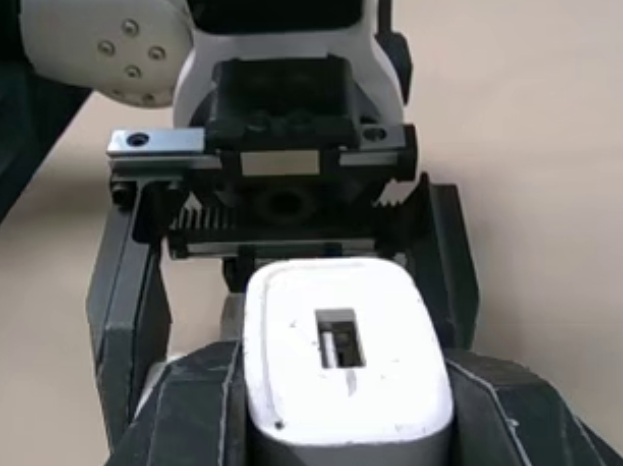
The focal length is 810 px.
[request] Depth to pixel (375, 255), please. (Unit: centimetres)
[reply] 21.1
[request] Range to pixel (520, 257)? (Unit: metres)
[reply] 0.283
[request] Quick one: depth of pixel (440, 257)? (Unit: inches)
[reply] 7.1
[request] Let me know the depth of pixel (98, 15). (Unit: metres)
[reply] 0.267
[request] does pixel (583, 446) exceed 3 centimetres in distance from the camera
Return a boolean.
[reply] true
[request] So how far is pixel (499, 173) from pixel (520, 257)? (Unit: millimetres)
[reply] 63
